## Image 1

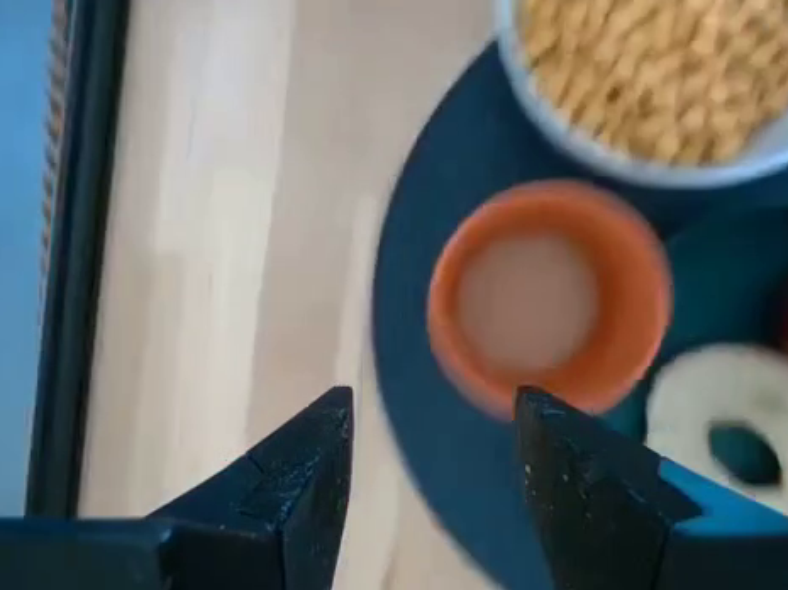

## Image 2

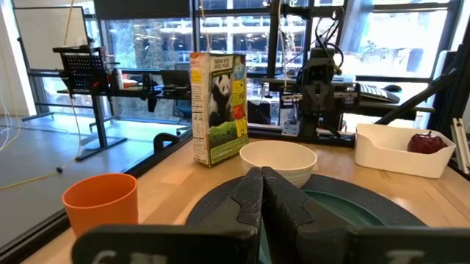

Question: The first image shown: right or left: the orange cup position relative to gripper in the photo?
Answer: right

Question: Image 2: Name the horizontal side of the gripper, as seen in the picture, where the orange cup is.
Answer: left

